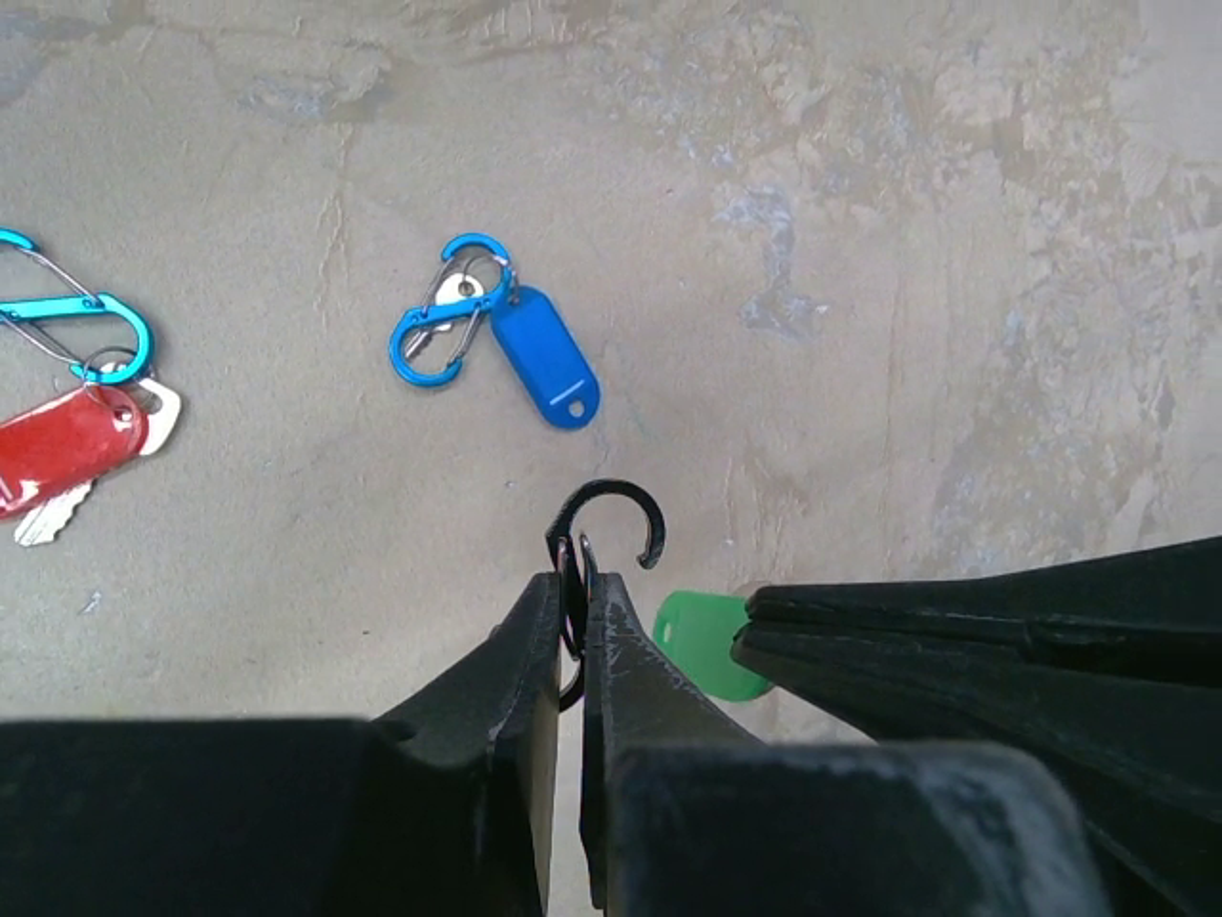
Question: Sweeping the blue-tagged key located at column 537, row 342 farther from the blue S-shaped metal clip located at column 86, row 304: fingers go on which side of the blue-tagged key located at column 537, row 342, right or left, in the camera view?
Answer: left

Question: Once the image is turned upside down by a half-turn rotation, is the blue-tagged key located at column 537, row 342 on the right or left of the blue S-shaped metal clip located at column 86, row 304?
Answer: left

